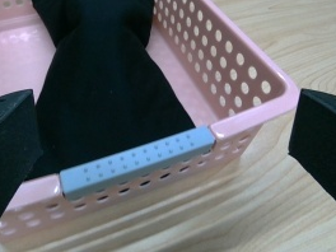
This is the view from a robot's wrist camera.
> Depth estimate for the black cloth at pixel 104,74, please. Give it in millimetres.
206 mm
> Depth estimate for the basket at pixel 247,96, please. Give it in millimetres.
207 mm
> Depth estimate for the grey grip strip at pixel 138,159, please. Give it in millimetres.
136 mm
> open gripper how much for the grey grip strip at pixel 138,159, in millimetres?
15 mm
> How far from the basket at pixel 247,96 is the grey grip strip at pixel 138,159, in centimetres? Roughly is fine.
11 cm
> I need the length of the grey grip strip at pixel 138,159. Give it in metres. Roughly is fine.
0.08 m
